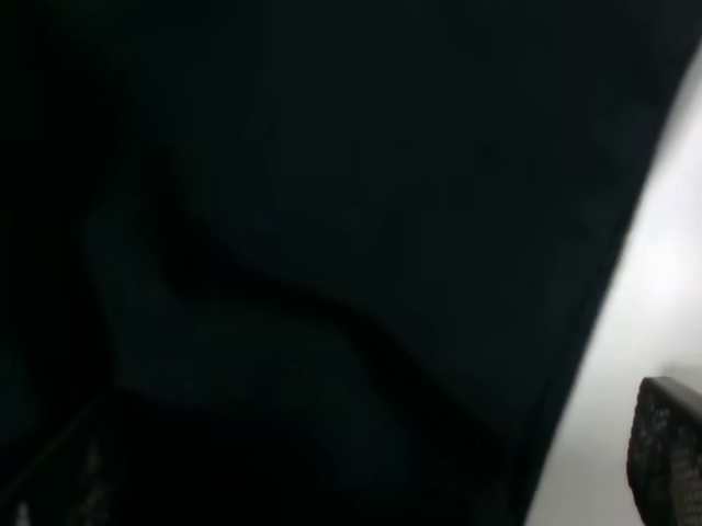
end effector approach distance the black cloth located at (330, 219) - 2.5 centimeters
